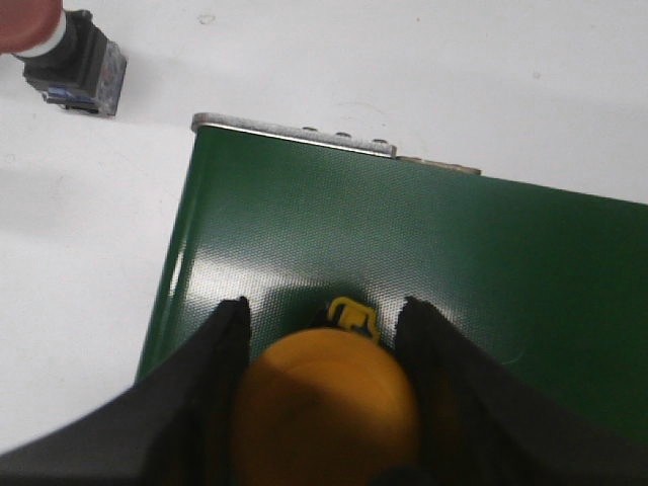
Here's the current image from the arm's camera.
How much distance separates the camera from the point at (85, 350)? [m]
0.245 meters
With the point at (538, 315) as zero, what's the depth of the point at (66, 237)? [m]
0.075 meters
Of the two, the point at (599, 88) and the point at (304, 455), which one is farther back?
The point at (599, 88)
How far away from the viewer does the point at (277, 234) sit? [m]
0.185 meters
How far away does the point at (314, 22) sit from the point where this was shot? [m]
0.275 meters
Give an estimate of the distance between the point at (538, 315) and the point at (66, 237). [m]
0.223 meters
